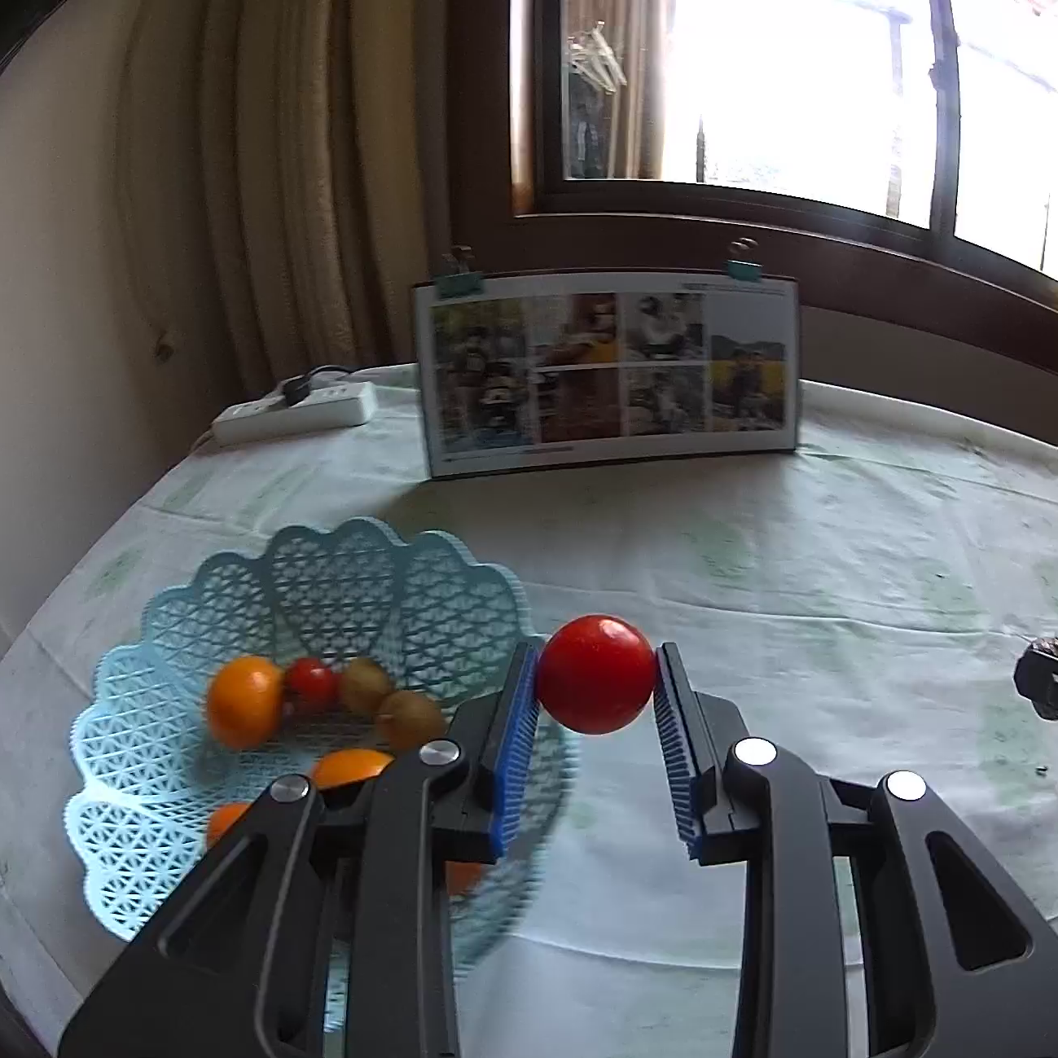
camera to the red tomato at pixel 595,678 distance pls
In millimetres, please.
The red tomato at pixel 595,678 sits about 108 mm away.
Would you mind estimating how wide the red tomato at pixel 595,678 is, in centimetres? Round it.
Around 3 cm across.
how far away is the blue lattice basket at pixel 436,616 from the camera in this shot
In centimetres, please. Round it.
21 cm, roughly.
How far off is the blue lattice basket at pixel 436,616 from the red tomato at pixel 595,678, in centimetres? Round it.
Looks like 12 cm.
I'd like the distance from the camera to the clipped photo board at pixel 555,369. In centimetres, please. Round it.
Roughly 34 cm.
